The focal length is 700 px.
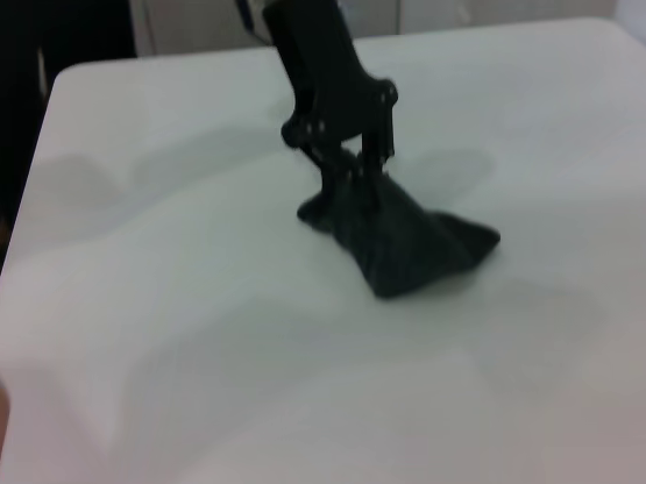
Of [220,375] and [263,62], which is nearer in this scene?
[220,375]

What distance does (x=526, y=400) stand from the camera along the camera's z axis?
38.2 centimetres

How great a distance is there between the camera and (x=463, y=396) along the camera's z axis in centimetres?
38.5

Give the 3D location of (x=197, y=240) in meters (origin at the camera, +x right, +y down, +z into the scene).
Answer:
(-0.087, -0.001, 0.490)

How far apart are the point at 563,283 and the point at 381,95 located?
0.169 meters

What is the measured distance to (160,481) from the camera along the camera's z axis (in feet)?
1.141

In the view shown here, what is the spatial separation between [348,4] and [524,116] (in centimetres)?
119.3

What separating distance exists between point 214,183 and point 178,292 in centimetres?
12.2

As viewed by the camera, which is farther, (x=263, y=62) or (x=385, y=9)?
(x=385, y=9)

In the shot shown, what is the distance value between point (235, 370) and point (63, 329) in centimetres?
11.0

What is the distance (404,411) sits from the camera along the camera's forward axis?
0.378 metres

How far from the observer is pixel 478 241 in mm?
469

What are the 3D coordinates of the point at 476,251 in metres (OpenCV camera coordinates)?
(0.101, 0.007, 0.463)

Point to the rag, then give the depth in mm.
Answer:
[406,241], 445 mm

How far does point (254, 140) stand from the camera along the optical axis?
592mm

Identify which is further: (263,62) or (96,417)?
(263,62)

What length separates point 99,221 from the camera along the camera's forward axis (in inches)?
19.97

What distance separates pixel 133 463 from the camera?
35.6cm
